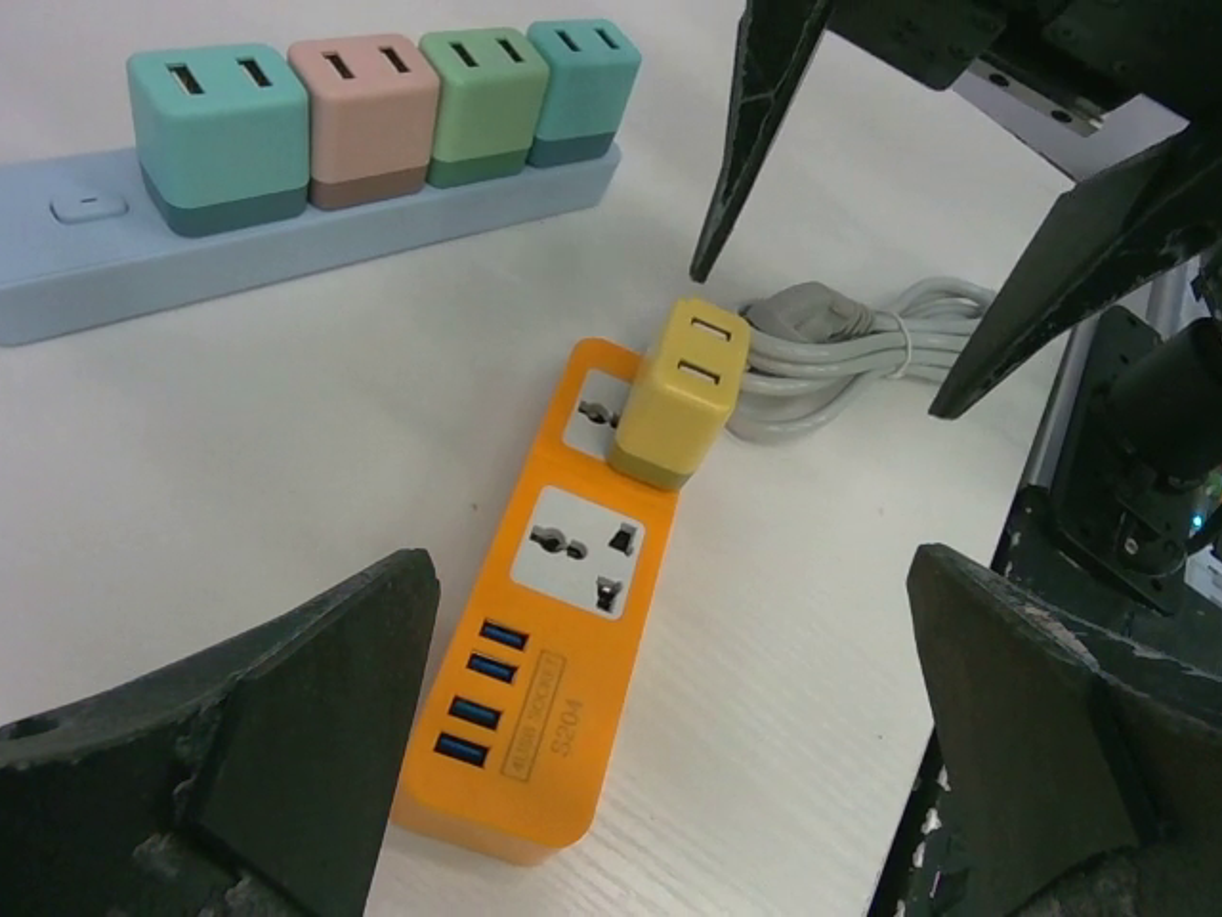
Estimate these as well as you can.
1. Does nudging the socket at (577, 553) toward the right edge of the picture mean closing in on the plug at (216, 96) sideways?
No.
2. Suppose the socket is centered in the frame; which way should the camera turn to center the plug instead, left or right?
Left.
